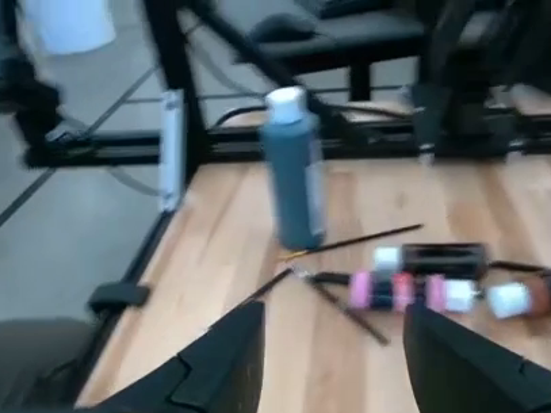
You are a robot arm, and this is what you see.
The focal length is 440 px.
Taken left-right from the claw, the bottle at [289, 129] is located 0.015 m to the left.
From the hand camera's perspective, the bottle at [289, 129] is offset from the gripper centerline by 0.016 m up.
